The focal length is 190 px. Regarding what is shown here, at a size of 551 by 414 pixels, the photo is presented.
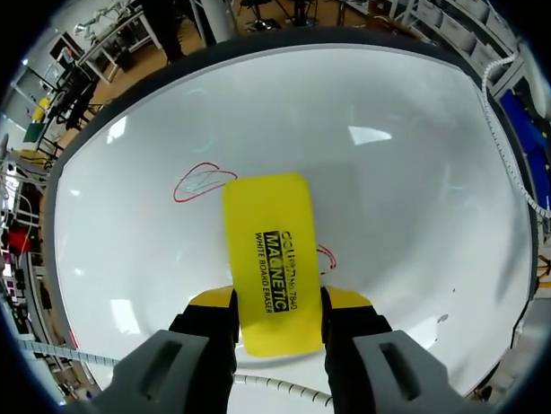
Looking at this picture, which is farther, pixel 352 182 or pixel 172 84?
pixel 172 84

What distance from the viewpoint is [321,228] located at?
127 millimetres

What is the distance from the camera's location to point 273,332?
3.43 inches

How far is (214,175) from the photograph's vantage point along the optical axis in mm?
144

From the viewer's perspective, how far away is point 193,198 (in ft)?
0.465

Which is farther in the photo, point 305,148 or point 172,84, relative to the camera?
point 172,84

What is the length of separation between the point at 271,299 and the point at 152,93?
27.4cm

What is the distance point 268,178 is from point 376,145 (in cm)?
10.1

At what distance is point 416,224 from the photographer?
11.9 cm

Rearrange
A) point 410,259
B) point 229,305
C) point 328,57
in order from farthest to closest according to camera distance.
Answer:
point 328,57
point 410,259
point 229,305

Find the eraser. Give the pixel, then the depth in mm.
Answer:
[270,248], 95 mm

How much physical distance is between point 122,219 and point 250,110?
0.550ft

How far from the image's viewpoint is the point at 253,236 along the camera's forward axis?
0.096m

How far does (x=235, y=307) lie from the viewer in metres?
0.087

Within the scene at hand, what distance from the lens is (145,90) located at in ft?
0.620

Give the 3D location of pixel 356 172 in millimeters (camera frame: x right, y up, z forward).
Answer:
(61, 26, 133)

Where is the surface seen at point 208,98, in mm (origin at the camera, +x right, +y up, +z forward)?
(-69, 111, 163)

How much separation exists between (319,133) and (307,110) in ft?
0.087
